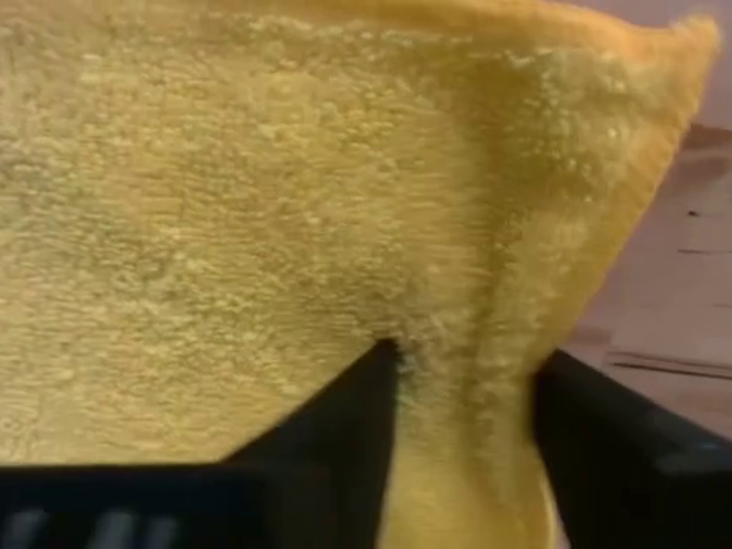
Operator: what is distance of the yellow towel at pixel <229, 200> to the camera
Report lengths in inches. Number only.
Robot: 4
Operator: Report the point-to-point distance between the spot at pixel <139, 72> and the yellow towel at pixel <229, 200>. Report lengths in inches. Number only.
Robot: 1
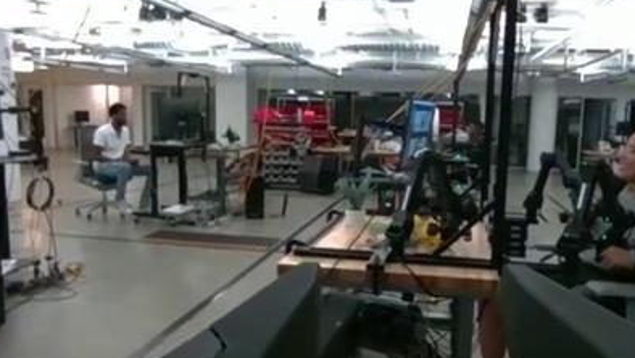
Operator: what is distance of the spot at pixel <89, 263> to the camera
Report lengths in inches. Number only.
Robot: 189
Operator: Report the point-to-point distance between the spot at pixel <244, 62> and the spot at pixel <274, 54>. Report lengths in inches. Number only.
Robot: 14
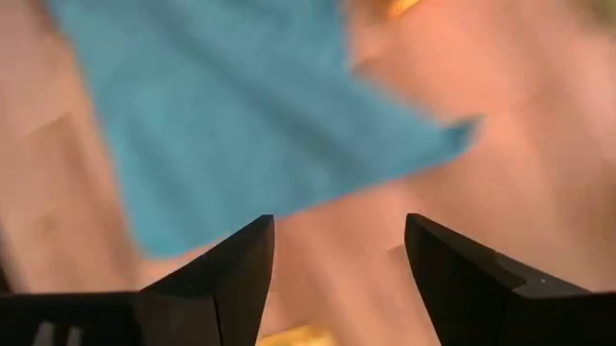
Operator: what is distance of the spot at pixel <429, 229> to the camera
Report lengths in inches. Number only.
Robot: 4
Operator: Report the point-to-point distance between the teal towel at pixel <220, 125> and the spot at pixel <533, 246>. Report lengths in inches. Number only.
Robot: 10
